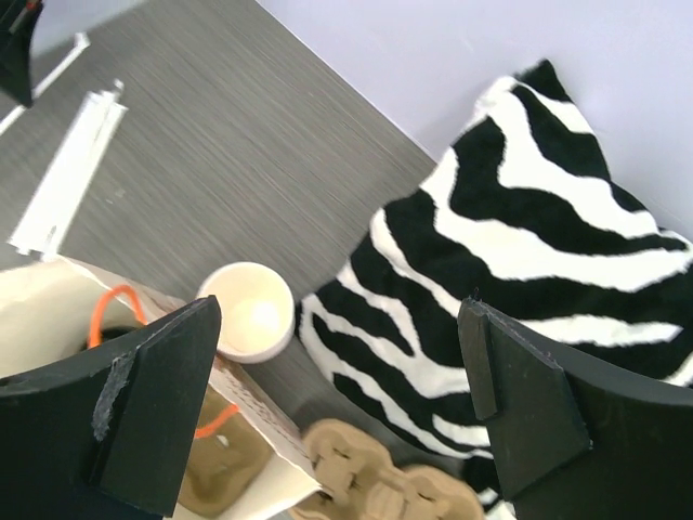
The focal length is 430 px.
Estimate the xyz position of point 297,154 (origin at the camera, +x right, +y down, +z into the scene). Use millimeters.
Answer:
(-74, -152, 615)

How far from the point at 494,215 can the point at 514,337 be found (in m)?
0.31

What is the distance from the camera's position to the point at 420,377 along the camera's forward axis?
433mm

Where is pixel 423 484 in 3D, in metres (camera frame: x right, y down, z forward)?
(0.083, 0.245, 0.458)

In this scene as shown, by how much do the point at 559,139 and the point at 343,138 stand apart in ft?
1.04

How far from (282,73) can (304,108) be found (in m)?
0.07

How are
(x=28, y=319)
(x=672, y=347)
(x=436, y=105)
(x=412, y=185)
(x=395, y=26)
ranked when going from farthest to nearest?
(x=412, y=185), (x=436, y=105), (x=395, y=26), (x=672, y=347), (x=28, y=319)

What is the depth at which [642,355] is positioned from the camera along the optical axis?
35.6 cm

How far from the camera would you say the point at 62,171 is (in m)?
0.55

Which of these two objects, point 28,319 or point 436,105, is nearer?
point 28,319

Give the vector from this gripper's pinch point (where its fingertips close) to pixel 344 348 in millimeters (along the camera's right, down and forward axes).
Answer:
(-1, 87, 353)

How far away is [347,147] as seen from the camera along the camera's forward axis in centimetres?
63.2

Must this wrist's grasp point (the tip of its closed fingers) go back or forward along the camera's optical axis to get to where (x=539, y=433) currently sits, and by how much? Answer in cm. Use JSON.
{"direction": "back", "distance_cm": 5.8}

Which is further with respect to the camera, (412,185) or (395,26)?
(412,185)

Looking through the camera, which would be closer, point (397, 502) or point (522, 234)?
point (522, 234)

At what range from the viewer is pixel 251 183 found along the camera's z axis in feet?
1.93

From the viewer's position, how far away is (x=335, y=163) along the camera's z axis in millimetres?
621

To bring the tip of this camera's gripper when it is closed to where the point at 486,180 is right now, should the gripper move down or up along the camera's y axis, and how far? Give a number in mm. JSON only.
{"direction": "up", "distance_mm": 93}

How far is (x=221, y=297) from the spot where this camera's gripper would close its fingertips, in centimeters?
26.8

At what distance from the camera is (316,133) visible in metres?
0.63

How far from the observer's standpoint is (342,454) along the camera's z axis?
477 mm

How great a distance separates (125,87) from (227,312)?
0.42 m

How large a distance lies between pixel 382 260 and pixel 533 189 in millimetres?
163

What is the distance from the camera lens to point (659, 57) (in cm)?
36.0

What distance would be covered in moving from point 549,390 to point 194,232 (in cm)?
52.8

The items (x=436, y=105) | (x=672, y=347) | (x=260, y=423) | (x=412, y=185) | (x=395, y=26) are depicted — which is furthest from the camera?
(x=412, y=185)

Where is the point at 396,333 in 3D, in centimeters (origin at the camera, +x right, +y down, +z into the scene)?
(5.1, 7.7, 44.4)
